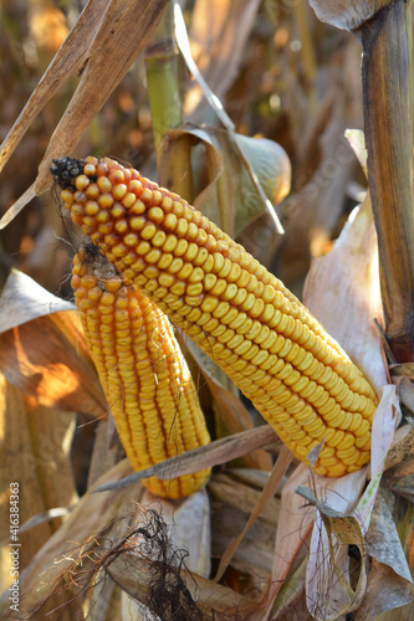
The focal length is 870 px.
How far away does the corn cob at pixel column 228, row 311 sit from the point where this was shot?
Approximately 36.4cm
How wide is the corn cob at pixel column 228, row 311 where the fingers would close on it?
Approximately 4.3cm
